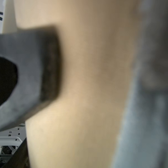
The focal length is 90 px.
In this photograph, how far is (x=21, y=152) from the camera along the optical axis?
0.194ft

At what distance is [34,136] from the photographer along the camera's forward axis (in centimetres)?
5.3

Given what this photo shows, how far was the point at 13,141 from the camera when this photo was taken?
0.282 meters

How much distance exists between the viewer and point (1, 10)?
354 millimetres

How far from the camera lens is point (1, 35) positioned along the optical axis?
3.9 centimetres

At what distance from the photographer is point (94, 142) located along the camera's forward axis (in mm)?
46

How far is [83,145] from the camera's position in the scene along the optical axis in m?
0.047

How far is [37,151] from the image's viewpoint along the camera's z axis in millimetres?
54
